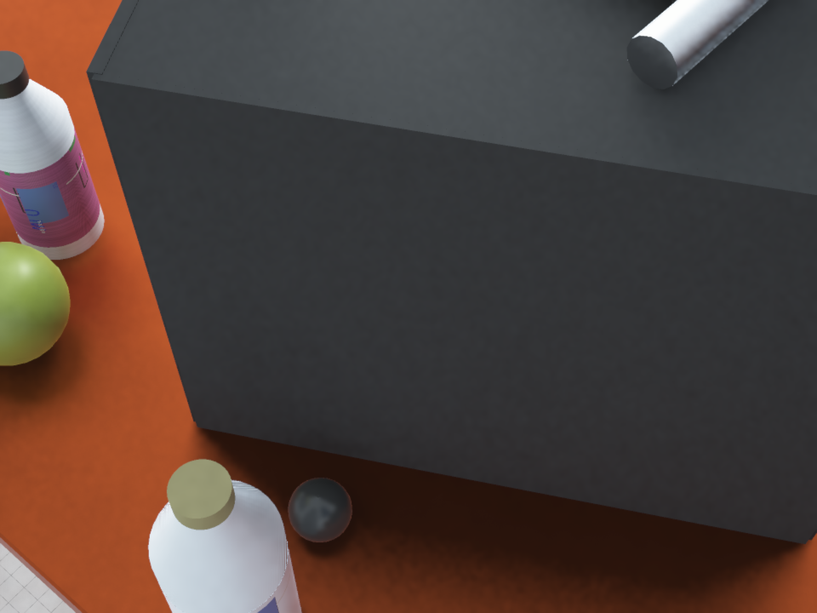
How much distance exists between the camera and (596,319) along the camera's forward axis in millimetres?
599

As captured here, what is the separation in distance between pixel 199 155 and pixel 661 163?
0.21 meters

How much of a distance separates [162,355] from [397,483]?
0.626ft

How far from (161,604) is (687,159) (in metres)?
0.43

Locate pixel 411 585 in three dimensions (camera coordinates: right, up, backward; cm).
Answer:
(0.2, -17.2, -73.6)

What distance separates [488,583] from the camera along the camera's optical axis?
737mm

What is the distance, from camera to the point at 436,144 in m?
0.52

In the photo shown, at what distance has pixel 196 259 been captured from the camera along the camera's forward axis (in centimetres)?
63.0

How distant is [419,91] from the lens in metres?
0.53

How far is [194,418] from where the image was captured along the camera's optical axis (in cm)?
79.6

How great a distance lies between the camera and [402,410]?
0.72 m

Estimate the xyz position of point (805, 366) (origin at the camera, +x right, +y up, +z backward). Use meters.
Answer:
(0.198, -0.030, -0.594)

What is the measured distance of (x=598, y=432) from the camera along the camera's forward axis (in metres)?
0.69

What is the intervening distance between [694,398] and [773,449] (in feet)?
0.21

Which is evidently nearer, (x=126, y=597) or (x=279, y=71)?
(x=279, y=71)

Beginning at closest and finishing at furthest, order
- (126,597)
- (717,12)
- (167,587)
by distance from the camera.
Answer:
(717,12) < (167,587) < (126,597)

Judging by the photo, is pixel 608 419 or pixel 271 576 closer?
pixel 271 576

